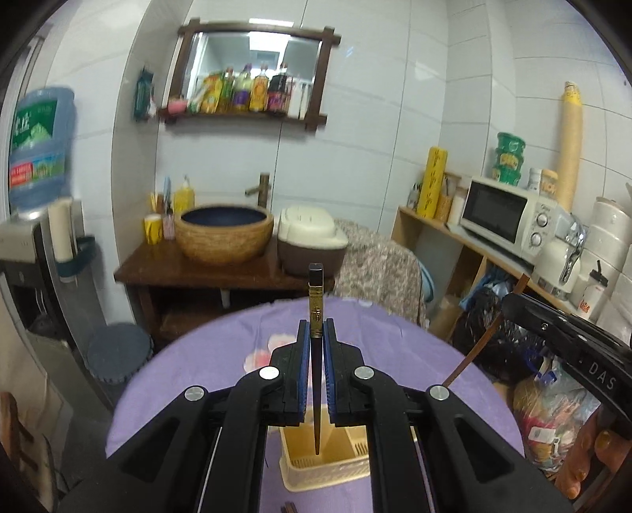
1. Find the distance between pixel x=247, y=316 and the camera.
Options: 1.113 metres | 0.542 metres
0.542 metres
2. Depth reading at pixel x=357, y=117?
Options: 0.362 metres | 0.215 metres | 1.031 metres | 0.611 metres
1.031 metres
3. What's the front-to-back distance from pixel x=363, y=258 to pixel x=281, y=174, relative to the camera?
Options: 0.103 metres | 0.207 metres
0.207 metres
